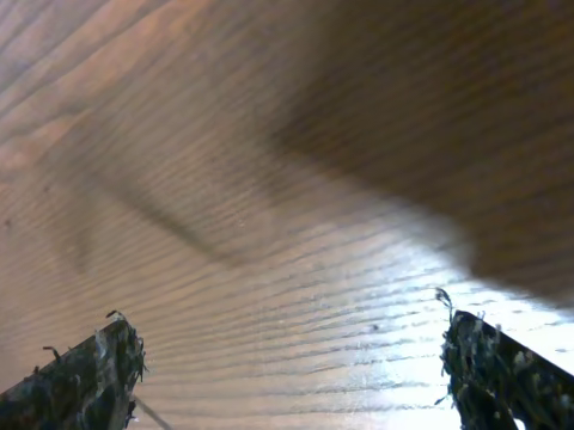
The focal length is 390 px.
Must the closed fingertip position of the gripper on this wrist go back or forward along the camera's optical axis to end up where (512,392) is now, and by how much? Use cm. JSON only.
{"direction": "back", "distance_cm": 3.0}

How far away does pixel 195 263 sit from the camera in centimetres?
16.9

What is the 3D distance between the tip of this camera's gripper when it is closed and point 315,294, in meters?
0.050

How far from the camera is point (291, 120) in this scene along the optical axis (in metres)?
0.134

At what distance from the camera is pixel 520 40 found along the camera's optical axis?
0.099 metres

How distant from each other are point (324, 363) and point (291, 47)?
0.115 m

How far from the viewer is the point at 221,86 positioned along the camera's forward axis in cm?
14.4

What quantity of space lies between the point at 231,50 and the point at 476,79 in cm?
8.3

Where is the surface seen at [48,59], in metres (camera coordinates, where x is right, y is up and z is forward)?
(-0.118, 0.077, 0.189)

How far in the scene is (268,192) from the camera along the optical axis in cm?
14.4

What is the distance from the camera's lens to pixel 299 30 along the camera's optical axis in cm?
12.6

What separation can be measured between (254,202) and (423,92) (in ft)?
0.230

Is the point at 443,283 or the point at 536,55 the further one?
the point at 443,283

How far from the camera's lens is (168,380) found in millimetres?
194

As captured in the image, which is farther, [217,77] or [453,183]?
[217,77]

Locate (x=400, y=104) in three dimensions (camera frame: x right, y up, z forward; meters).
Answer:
(0.034, 0.033, 0.116)

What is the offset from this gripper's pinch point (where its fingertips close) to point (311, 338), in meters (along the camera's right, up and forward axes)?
(0.010, -0.013, 0.053)

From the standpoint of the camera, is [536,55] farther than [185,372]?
No

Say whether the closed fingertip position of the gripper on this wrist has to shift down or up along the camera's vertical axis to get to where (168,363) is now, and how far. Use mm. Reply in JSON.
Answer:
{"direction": "down", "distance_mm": 39}

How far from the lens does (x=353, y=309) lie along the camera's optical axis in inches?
5.39

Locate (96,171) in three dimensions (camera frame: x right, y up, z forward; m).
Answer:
(-0.093, 0.021, 0.188)

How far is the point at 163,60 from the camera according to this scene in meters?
0.155

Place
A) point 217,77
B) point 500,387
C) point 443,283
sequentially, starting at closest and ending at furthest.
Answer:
point 500,387 < point 443,283 < point 217,77

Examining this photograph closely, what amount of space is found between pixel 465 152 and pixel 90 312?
0.204m

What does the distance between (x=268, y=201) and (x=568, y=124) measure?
0.093 metres

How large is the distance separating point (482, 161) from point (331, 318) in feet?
0.240

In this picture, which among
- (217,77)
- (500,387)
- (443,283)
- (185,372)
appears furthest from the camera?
(185,372)
